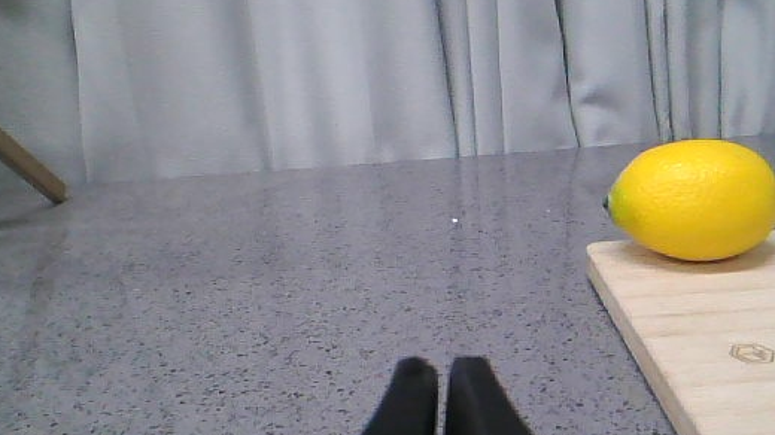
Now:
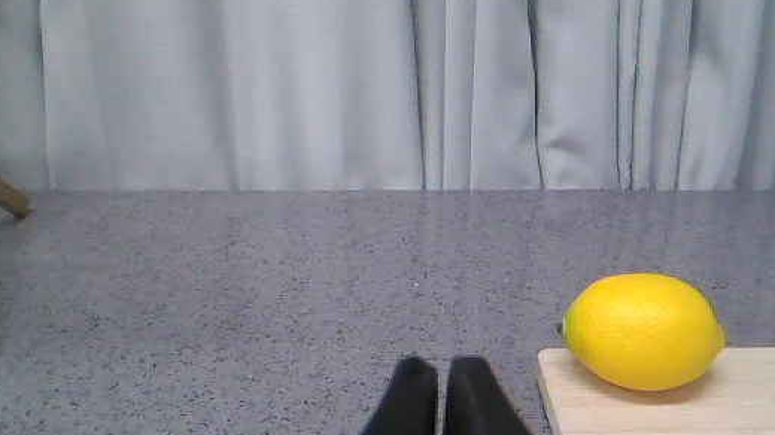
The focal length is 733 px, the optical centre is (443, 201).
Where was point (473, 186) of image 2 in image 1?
[508, 149]
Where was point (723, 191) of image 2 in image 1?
[770, 134]
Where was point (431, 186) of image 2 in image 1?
[465, 152]
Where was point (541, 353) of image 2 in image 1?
[590, 247]
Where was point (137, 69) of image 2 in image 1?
[167, 52]
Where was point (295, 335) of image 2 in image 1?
[332, 263]
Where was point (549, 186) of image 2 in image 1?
[586, 144]
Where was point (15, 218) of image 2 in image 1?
[52, 203]
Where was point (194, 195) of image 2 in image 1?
[228, 177]
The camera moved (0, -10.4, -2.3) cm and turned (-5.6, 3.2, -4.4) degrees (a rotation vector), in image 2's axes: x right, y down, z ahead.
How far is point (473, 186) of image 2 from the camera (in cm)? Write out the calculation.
Same point in image 1: (508, 149)
Lens distortion: small
Corrected for the turn = (508, 149) rotated by (5.6, -3.2, 4.4) degrees = (474, 80)
Disparity in y = 80 − 186 = -106 px
Pixels from centre = 80 − 201 = -121 px
Depth = (focal length × move down − pixels from centre × move ahead) ÷ disparity = (733 × (-10.4) − (-121) × (-2.3)) ÷ (-106) = (-7623.2 − 278.3) ÷ (-106) = -7901.5 ÷ (-106) = 74.5 cm
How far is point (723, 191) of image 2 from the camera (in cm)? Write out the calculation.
Same point in image 1: (770, 134)
Lens distortion: small
Corrected for the turn = (770, 134) rotated by (5.6, -3.2, 4.4) degrees = (732, 87)
Disparity in y = 87 − 191 = -104 px
Pixels from centre = 87 − 201 = -114 px
Depth = (focal length × move down − pixels from centre × move ahead) ÷ disparity = (733 × (-10.4) − (-114) × (-2.3)) ÷ (-104) = (-7623.2 − 262.2) ÷ (-104) = -7885.4 ÷ (-104) = 75.8 cm
